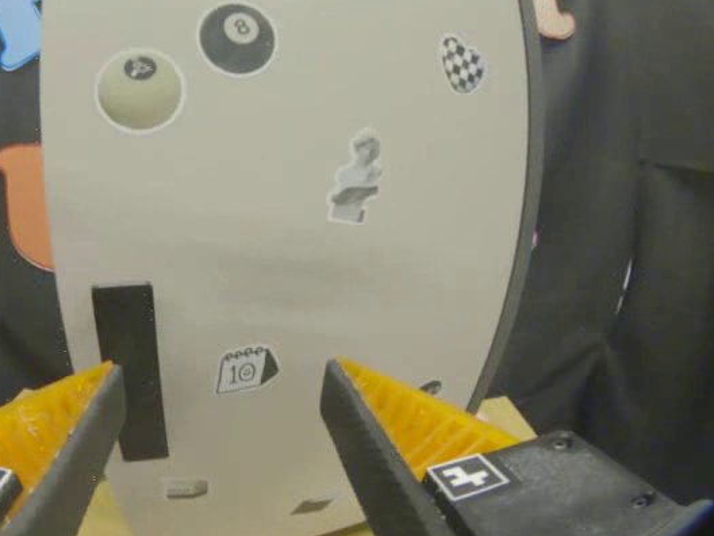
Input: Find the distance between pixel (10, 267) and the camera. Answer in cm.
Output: By my estimate, pixel (10, 267) is 73.4 cm from the camera.
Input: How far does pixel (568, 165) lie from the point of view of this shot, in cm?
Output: The range from the camera to pixel (568, 165) is 97.9 cm.
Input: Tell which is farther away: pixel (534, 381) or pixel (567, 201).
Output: Of pixel (534, 381) and pixel (567, 201), the one farther from the camera is pixel (534, 381).
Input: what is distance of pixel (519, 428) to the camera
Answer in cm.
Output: From the lens, pixel (519, 428) is about 91.0 cm away.
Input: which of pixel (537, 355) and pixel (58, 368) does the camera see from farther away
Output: Ranking pixel (537, 355) and pixel (58, 368) by depth, the farther comes out as pixel (537, 355).
